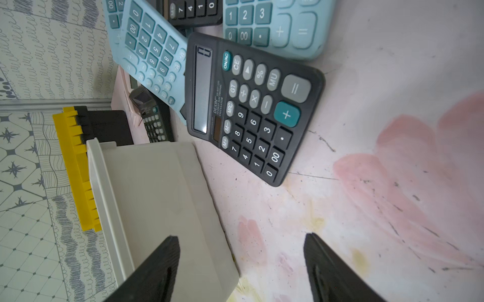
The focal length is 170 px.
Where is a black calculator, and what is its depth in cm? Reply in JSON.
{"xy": [252, 93], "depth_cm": 16.5}
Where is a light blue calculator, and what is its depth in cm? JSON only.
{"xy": [284, 27], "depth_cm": 14.6}
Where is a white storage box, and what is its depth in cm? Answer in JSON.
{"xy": [153, 198], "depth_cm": 24.1}
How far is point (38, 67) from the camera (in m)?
0.518
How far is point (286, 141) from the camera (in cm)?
15.9
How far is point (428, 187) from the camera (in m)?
0.114
